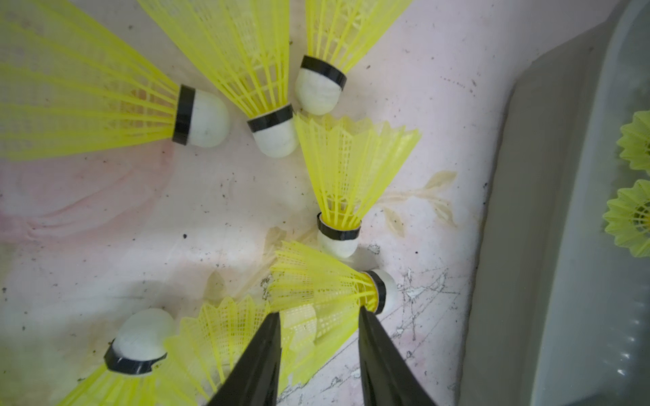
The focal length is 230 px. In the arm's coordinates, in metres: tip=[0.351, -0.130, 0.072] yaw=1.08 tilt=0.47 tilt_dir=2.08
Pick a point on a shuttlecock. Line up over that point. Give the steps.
Shuttlecock: pixel (86, 97)
Where the gripper would land: (299, 277)
Offset right in the image ≈ -0.083 m
Offset up in the image ≈ 0.085 m
Image right, in the arm's axes = (cos(yaw), sin(yaw)) = (cos(1.08), sin(1.08)) = (0.471, 0.882)
Image up, in the arm's axes = (-sin(yaw), cos(yaw)) = (-0.882, 0.471)
Move = offset right · image right + offset up · image up = -0.083 · (0.471, 0.882) + 0.085 · (-0.882, 0.471) = (-0.114, -0.033) m
Target = tip + move = (0.351, -0.130) + (-0.114, -0.033) = (0.237, -0.163) m
Distance to move = √((-0.114)² + (-0.033)²) = 0.119 m
Lined up before the move (within 0.02 m)? 0.119 ≥ 0.02, so no
